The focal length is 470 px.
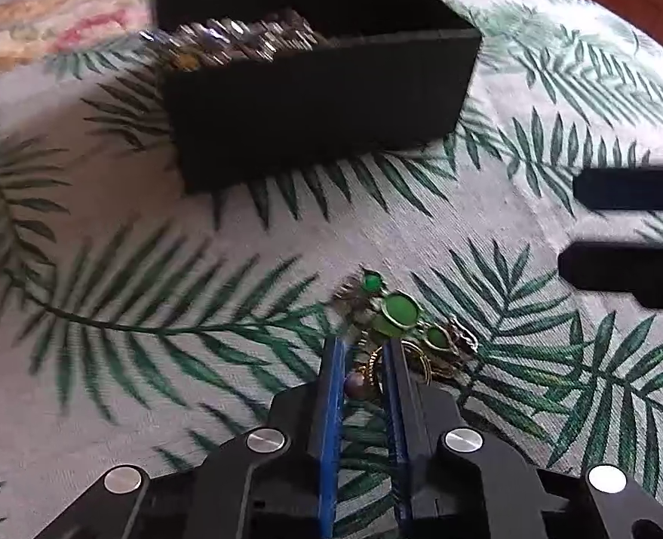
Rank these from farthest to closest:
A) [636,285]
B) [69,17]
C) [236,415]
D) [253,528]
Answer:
[69,17]
[236,415]
[636,285]
[253,528]

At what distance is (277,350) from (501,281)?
0.084 m

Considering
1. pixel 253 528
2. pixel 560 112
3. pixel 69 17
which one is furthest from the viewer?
pixel 69 17

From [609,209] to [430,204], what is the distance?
7.1 cm

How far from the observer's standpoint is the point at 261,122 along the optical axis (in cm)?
16.0

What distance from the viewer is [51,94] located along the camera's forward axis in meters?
0.219

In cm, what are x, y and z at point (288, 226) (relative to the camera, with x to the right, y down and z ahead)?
(-1.6, -1.6, 17.1)

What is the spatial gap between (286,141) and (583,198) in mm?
112

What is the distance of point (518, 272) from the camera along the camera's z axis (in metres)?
0.164

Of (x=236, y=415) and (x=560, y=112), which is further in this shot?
(x=560, y=112)

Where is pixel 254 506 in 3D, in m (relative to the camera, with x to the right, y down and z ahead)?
(-0.013, 0.040, 0.070)

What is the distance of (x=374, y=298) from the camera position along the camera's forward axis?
0.500 ft

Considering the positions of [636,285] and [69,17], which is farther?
[69,17]

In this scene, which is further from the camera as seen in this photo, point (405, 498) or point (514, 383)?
point (514, 383)

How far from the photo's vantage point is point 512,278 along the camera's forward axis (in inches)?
6.40

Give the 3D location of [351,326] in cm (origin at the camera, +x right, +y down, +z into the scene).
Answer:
(0.6, 1.8, 14.9)

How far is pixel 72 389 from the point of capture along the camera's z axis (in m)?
0.128

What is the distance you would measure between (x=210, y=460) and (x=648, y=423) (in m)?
0.142

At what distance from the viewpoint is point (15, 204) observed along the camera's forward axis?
6.72 inches

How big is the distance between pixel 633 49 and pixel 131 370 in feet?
1.408

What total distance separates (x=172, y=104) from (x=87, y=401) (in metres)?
0.099

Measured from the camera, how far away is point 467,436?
7.8 centimetres

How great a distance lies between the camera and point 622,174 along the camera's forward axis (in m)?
0.129
